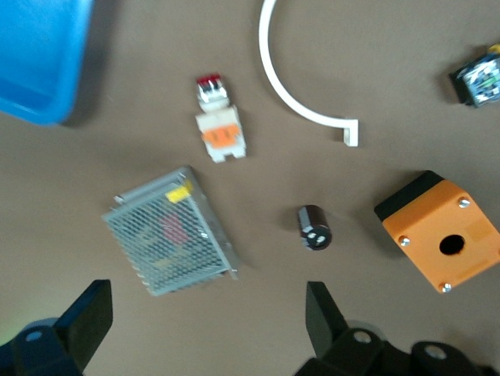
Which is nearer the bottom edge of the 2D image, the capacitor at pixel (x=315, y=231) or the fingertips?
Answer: the fingertips
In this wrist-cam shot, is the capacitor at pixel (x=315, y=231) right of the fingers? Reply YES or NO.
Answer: YES
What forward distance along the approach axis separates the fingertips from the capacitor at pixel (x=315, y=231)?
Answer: 6.0 inches
